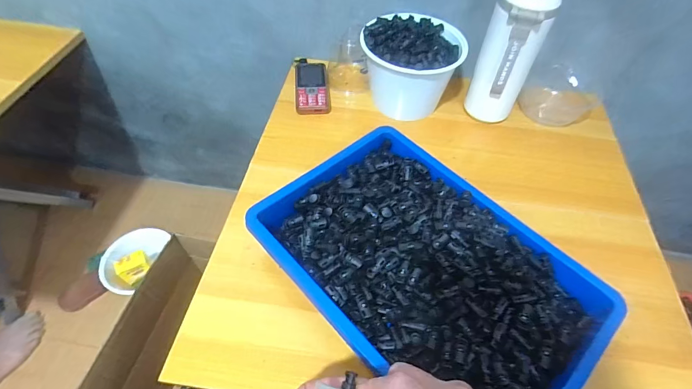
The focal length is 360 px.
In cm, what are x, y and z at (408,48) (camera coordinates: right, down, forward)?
(9.7, -22.5, 55.4)

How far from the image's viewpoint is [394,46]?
550mm

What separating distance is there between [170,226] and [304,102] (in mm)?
707

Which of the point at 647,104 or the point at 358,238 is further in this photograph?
the point at 647,104

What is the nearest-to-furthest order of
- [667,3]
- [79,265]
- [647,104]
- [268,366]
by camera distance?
[268,366], [667,3], [647,104], [79,265]

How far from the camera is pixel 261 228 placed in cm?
42.1

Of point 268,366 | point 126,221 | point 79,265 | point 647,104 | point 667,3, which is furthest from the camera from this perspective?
point 126,221

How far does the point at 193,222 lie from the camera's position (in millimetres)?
1129

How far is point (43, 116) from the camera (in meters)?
1.164

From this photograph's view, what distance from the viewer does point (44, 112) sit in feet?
3.824

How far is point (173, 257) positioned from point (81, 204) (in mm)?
593

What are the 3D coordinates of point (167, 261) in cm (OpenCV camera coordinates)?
(-33.8, 12.8, 70.3)

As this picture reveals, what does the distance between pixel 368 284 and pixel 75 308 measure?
0.894 meters

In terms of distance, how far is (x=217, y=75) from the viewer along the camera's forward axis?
846 mm

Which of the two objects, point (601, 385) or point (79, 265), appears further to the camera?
point (79, 265)

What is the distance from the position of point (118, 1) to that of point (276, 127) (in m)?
0.414

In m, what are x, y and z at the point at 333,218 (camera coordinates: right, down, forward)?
(-0.015, 0.029, 0.430)

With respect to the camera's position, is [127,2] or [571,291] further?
[127,2]

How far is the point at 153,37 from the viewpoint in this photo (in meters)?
0.772

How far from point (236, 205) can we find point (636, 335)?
0.540 m

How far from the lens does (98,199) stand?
3.703 ft

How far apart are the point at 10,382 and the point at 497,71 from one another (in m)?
1.194

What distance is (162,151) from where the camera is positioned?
43.45 inches
